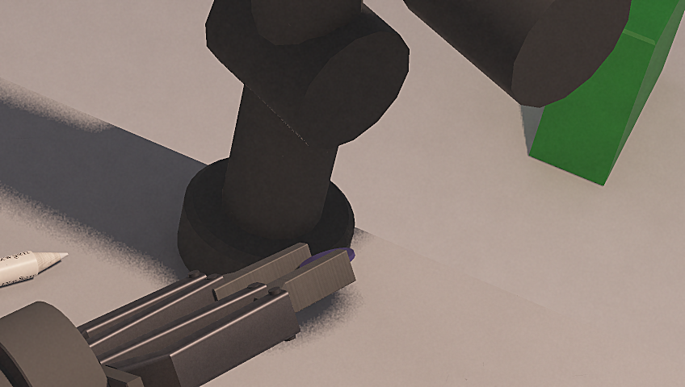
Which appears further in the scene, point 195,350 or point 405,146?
point 405,146

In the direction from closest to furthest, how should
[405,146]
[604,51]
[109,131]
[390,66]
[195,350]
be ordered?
[195,350] < [604,51] < [390,66] < [109,131] < [405,146]

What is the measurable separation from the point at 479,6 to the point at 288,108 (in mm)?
143

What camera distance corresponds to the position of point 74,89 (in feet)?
8.447

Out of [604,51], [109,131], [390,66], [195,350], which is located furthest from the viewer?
[109,131]

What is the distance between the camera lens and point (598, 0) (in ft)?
2.736

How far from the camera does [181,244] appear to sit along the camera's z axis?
1.038 metres

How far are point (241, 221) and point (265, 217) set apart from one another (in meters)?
0.016

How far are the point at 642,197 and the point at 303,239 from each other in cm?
166.6

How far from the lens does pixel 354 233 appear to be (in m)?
1.088

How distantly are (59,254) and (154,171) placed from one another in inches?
3.89

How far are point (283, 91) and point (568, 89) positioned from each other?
14.6 centimetres

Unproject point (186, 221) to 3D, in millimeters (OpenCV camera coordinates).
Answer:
(-81, 15, 1026)

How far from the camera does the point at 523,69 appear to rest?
0.829m

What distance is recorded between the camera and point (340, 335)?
102.5cm

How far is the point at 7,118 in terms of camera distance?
110.5 centimetres

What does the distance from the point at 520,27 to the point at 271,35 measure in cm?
16.2

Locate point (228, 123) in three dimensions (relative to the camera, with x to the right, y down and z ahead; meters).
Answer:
(-0.150, -0.092, 2.583)

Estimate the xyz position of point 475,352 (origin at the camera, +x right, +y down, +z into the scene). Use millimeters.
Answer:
(70, 84, 1034)

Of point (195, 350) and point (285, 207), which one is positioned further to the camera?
point (285, 207)

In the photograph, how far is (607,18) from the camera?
0.848 m

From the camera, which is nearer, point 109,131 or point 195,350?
point 195,350

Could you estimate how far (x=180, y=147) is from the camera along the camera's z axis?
99.48 inches
